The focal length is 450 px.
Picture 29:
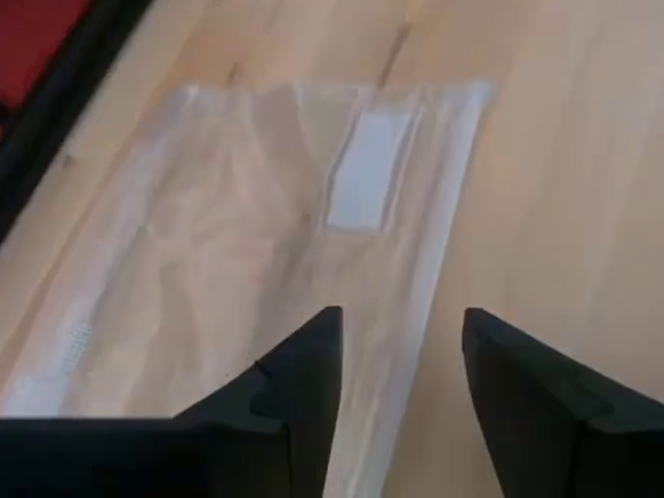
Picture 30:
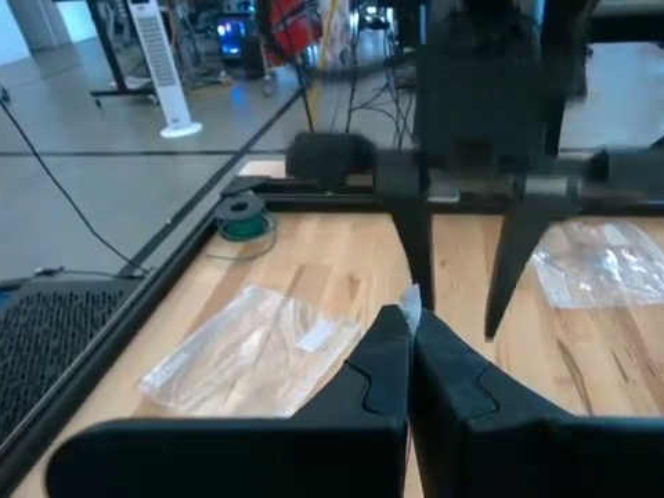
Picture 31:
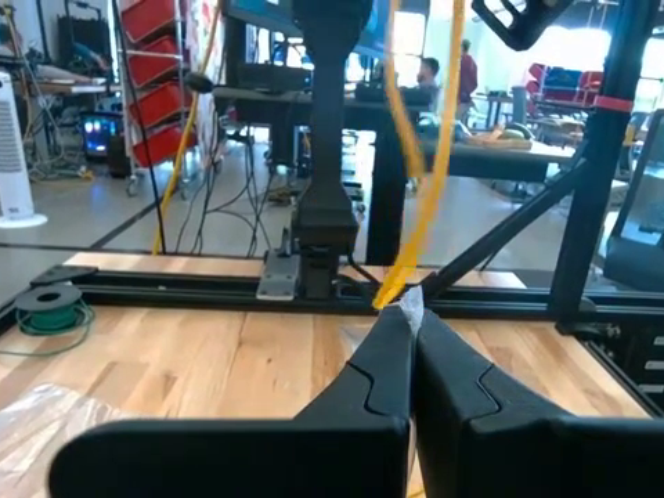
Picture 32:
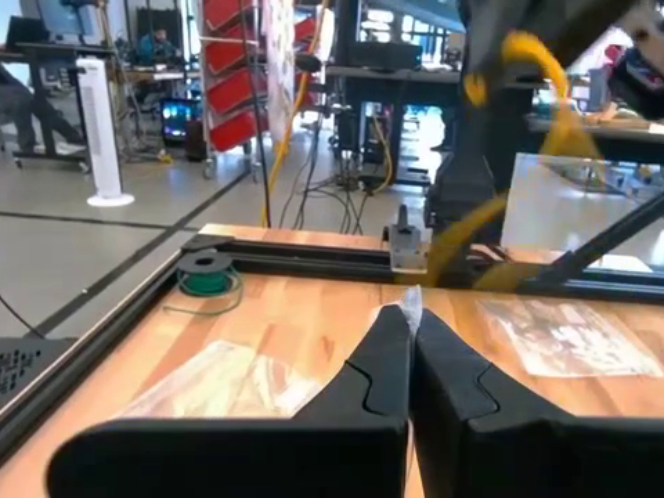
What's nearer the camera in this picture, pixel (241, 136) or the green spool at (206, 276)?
The green spool at (206, 276).
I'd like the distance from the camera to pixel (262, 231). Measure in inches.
31.0 inches.
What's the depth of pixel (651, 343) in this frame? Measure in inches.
19.8 inches.
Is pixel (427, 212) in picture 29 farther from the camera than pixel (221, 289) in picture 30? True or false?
False.
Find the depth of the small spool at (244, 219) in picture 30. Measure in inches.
23.6 inches.
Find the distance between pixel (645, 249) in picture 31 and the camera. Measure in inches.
75.3 inches.
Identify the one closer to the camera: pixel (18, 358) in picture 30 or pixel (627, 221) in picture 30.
Pixel (627, 221) in picture 30.
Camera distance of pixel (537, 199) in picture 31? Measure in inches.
23.1 inches.
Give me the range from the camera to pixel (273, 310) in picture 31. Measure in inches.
24.7 inches.
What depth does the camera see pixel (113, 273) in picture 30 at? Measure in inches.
77.6 inches.
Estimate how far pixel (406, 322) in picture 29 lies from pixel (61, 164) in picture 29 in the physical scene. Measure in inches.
8.7 inches.
